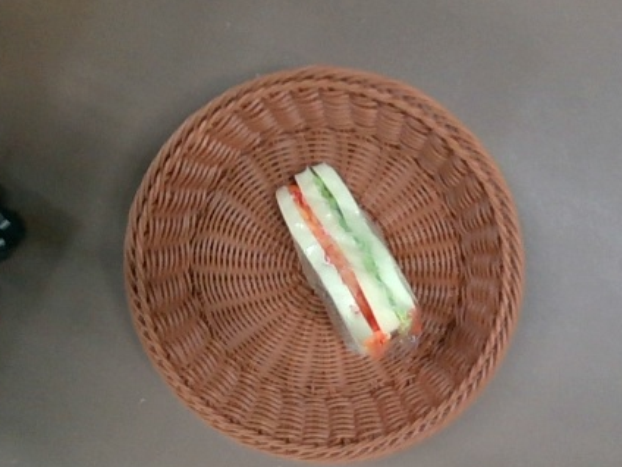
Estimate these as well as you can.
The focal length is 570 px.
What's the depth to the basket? 47.2 cm
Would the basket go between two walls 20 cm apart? nope
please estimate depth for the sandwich 37.4 cm
